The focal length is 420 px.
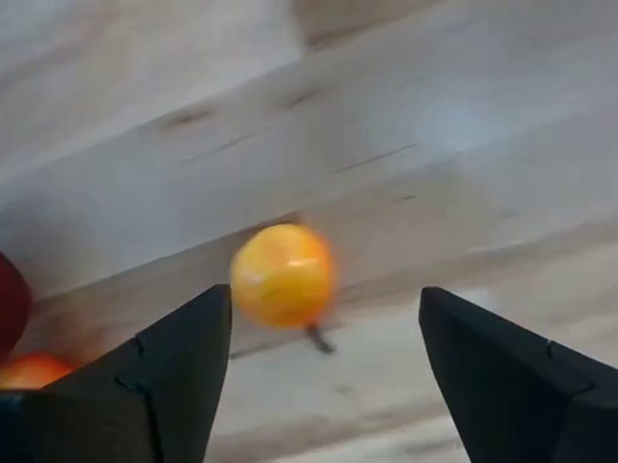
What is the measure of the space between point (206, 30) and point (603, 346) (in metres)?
0.17

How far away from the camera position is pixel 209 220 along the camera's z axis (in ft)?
0.46

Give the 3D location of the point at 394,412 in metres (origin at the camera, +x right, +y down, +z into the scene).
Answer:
(0.031, 0.066, 0.152)

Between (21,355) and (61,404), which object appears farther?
(21,355)

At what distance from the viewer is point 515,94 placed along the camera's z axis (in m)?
0.13

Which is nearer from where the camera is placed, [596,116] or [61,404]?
[61,404]

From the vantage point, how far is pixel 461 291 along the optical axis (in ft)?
0.47

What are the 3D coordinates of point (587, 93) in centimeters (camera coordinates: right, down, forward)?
(8.3, -4.1, 12.9)

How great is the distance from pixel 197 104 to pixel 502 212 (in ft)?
0.34

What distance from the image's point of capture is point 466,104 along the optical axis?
13.0 cm

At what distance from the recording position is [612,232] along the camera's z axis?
13.7 cm

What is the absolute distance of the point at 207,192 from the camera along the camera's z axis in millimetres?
138

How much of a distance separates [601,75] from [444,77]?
0.04m

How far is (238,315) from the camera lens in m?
0.15

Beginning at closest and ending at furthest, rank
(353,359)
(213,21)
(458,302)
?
(458,302)
(213,21)
(353,359)

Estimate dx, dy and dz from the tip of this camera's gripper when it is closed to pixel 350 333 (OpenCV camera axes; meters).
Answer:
(0.011, 0.016, 0.037)

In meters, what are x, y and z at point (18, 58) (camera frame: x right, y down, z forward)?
(-0.095, -0.057, 0.130)

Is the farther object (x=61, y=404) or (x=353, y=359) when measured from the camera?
(x=353, y=359)

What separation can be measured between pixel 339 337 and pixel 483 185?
0.07 meters

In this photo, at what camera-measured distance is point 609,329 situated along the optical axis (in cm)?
14.4

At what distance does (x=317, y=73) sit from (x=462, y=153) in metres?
0.05

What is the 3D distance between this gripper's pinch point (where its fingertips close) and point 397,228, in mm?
44

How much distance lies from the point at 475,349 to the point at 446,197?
0.07 m

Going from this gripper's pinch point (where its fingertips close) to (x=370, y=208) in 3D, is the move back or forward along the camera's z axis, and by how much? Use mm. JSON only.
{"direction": "forward", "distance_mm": 28}

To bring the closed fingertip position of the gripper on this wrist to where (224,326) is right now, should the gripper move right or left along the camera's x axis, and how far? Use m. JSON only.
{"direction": "left", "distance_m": 0.023}

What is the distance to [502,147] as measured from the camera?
0.436 ft

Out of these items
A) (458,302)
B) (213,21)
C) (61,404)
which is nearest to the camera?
(61,404)
